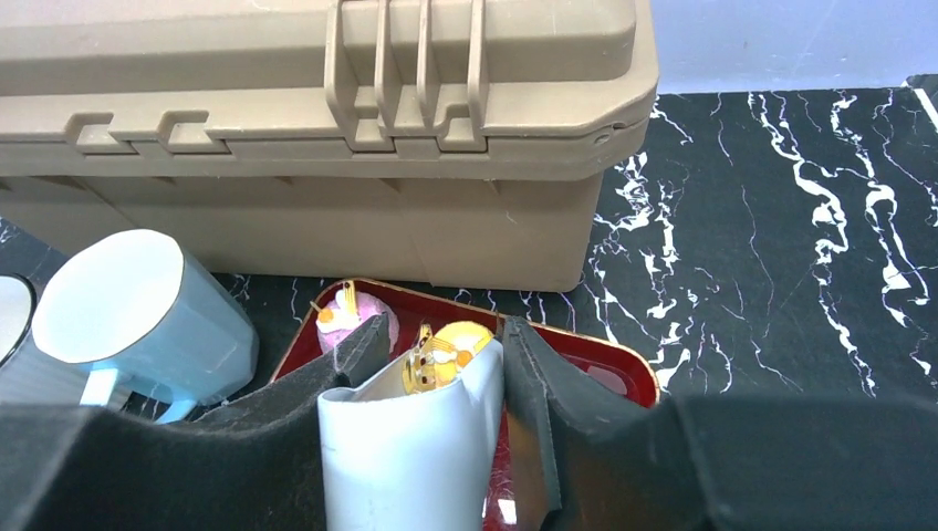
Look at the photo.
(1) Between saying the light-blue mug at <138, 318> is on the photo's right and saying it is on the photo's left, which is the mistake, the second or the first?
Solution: the first
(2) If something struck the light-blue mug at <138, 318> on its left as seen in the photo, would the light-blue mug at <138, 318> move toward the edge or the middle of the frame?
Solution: the middle
